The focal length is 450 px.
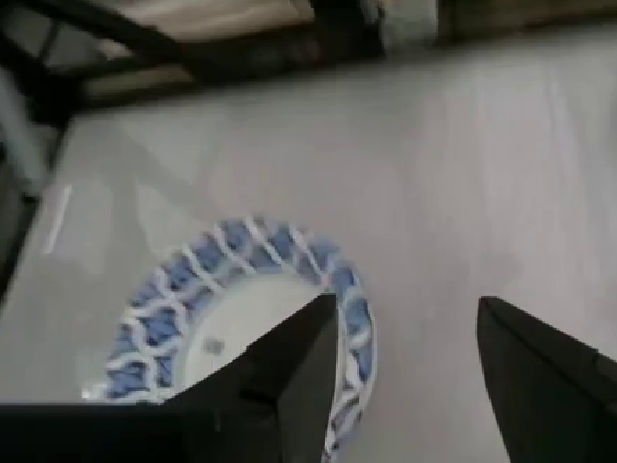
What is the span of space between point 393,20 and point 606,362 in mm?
408

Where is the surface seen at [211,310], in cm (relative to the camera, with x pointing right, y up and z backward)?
(-7.0, -5.9, -34.3)

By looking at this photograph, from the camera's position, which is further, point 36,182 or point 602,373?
point 36,182

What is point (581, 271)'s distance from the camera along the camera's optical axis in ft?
0.938

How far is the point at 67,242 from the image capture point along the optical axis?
489 millimetres

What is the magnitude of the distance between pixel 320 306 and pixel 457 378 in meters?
0.230

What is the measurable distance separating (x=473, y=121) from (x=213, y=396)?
0.364m

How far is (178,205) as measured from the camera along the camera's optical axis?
456 millimetres

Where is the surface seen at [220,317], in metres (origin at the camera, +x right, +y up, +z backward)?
(-0.064, -0.064, -0.344)

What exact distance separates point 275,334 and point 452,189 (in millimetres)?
298

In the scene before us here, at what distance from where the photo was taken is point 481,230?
326mm

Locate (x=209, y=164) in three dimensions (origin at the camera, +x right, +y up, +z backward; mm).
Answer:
(-97, 66, -466)

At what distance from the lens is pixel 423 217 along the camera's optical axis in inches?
13.74

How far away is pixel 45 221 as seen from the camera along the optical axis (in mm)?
517

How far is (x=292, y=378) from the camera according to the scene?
0.067m

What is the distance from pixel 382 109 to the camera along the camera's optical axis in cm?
41.5

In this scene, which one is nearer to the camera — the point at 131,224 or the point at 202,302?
the point at 202,302

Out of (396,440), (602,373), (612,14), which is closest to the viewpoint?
(602,373)

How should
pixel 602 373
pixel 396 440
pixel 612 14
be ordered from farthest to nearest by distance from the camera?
pixel 612 14 → pixel 396 440 → pixel 602 373

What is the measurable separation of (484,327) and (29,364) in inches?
17.83

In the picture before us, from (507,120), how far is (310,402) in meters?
0.347

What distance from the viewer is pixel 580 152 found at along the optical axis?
322 millimetres
